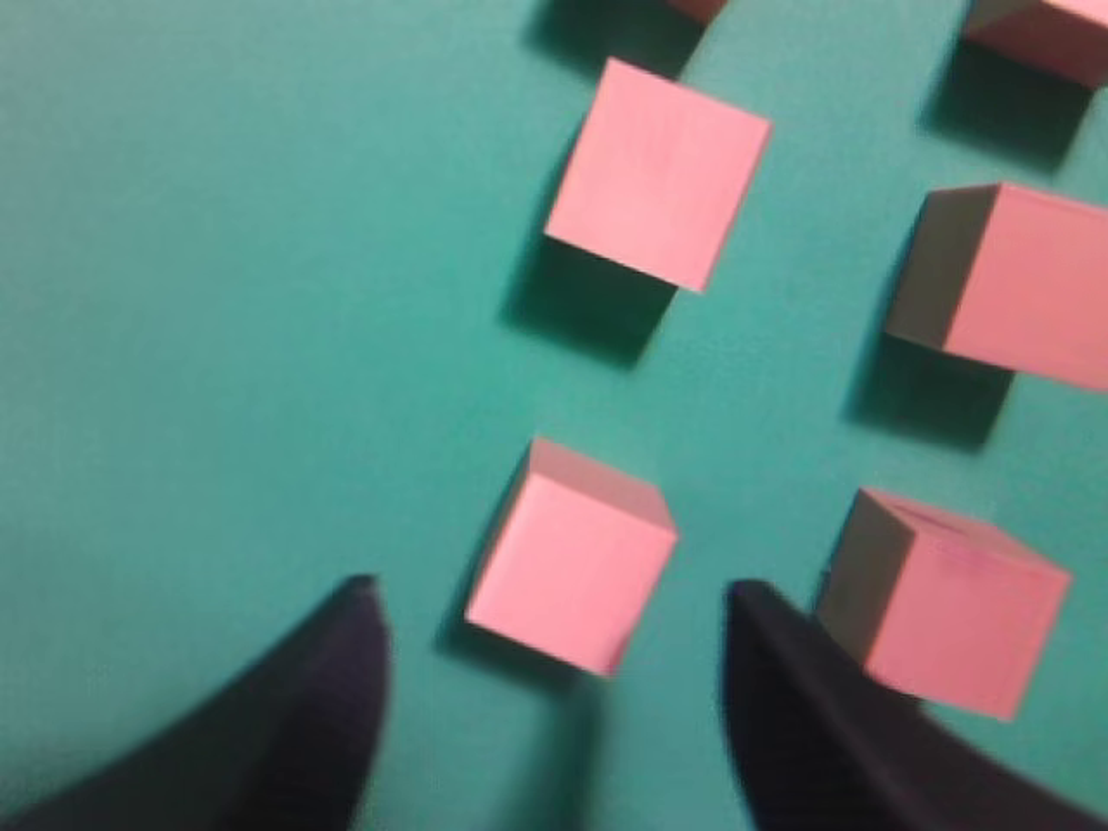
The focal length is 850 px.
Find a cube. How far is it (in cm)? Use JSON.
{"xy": [663, 160], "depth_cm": 13.7}
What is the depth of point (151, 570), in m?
0.182
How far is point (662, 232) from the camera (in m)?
0.139
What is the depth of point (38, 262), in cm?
16.9
